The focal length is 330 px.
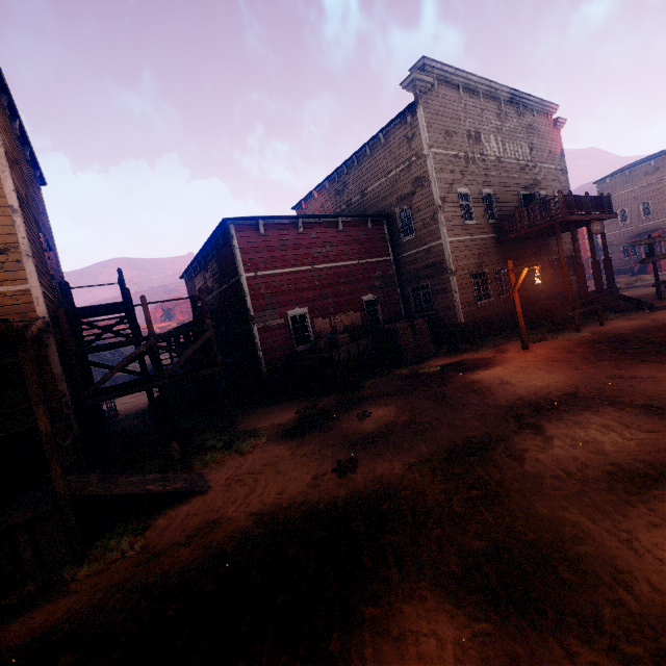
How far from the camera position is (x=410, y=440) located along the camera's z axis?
678 centimetres

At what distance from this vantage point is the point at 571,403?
6875mm

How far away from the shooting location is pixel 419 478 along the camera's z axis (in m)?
5.29

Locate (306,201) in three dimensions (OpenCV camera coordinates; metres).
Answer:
(-1.85, -9.20, 23.27)

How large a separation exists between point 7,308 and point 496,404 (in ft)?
37.7

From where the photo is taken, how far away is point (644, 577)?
2.94 meters

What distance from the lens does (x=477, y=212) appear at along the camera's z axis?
53.7ft

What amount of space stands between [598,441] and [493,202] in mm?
15183

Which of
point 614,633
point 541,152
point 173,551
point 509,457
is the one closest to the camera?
point 614,633

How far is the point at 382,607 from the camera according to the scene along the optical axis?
319cm

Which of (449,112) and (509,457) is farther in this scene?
(449,112)

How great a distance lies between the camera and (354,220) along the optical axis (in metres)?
15.9

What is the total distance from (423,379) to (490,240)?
9548 millimetres

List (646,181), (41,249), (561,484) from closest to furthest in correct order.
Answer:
(561,484)
(41,249)
(646,181)

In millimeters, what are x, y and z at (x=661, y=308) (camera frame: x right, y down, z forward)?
(14535, -1083, 14742)

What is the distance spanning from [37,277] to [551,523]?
11067 mm

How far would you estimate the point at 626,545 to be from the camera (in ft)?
10.8

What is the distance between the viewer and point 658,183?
3353 cm

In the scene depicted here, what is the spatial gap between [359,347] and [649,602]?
1027 centimetres

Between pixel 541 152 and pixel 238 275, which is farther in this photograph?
pixel 541 152

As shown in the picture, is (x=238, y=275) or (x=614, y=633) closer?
(x=614, y=633)

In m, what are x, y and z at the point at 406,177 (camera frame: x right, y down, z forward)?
(3.50, -7.43, 15.91)

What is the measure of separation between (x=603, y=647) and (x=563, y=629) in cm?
25
